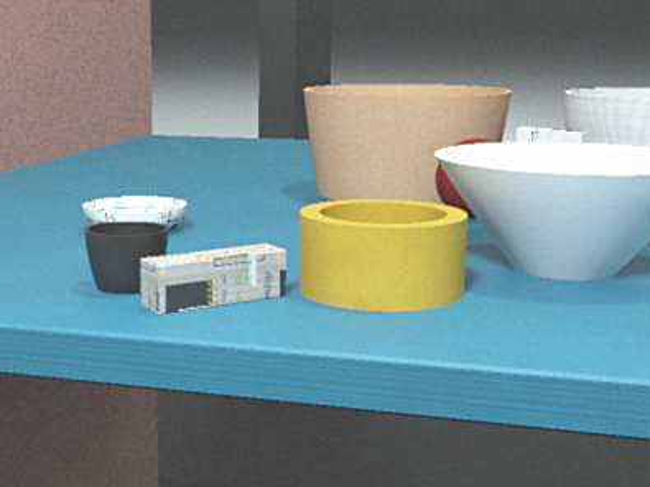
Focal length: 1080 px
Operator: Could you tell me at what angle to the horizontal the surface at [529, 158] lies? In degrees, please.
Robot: 57°
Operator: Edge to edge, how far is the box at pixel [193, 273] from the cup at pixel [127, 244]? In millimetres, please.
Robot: 22 mm
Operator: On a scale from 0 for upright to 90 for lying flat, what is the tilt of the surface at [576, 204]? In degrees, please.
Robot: 35°
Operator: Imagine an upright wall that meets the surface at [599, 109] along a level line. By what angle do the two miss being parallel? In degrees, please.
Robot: 3°
